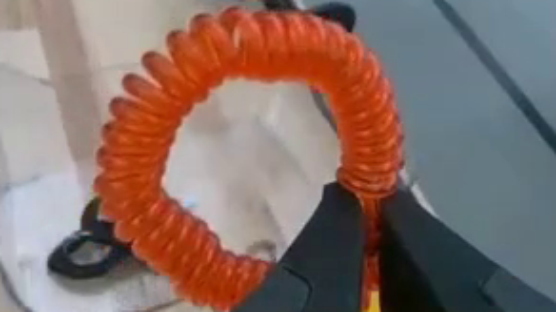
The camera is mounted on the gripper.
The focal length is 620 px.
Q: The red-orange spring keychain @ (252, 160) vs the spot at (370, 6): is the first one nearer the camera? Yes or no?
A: Yes.
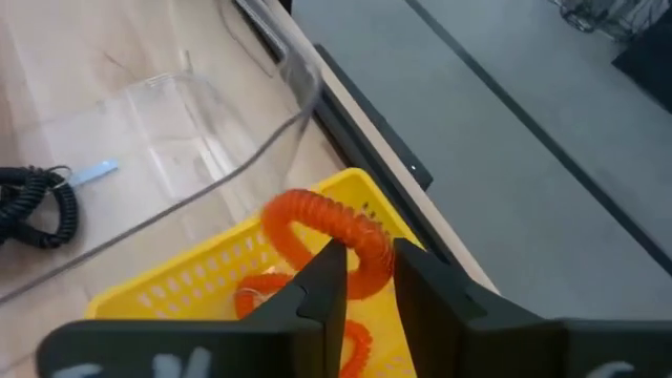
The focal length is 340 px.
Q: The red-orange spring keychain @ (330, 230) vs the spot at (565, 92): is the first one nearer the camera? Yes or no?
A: Yes.
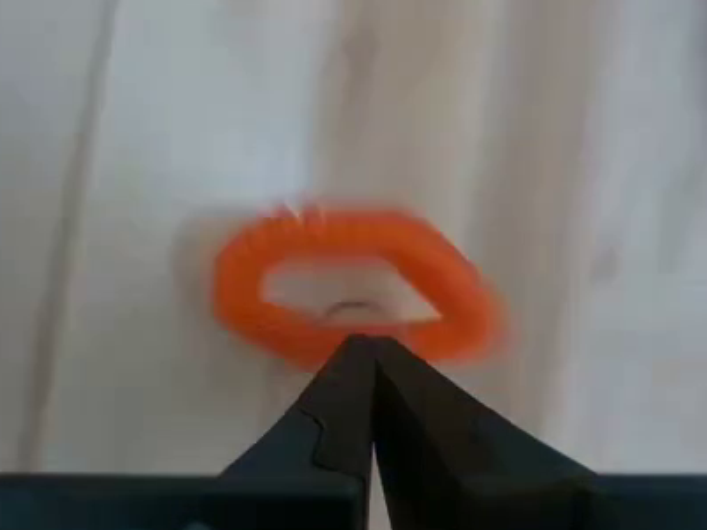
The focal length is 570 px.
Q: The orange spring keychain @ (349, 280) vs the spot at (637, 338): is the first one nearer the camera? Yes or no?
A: Yes.
